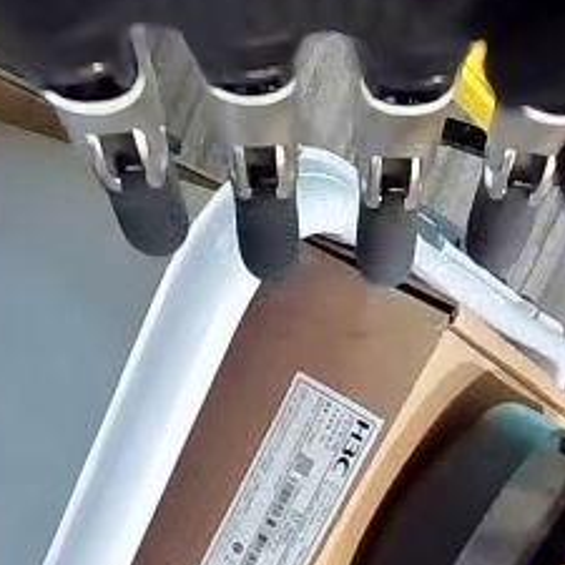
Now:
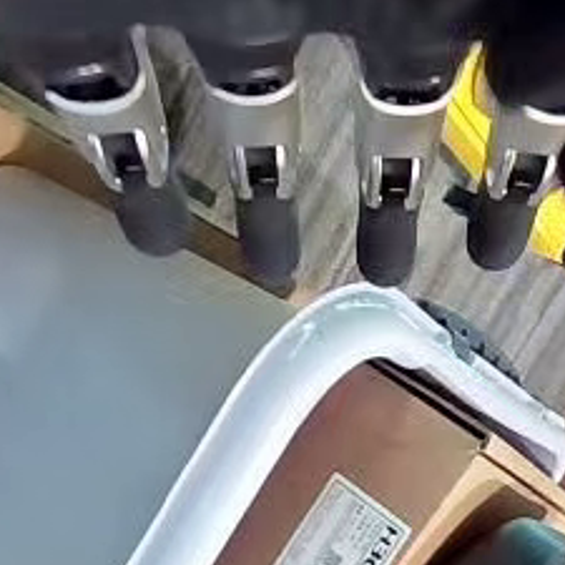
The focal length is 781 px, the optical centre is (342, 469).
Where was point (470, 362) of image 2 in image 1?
[440, 248]
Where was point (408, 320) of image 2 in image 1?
[354, 197]
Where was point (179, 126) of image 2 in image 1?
hidden
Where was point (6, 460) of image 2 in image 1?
out of view
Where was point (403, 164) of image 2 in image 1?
on the gripper
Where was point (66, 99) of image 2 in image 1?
on the gripper
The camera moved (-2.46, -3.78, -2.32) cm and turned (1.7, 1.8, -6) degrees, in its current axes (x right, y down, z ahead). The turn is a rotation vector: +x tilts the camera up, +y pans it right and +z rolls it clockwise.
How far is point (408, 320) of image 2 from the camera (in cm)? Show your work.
In image 1: (354, 197)
Lens distortion: small
Corrected for the turn = (354, 197) rotated by (-1.7, -1.8, 6) degrees = (356, 224)
Parallax in y = 224 - 320 = -96 px
Pixels from centre = 224 - 469 = -245 px
Depth = (focal length * move down - pixels from centre * move ahead) / parallax = (781 * (-3.78) - (-245) * (-2.32)) / (-96) = (-2952.18 - 568.4) / (-96) = -3520.58 / (-96) = 36.7 cm
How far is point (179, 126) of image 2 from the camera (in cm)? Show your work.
In image 1: hidden, so can't triangulate
Depth by eye ~ 76.0 cm
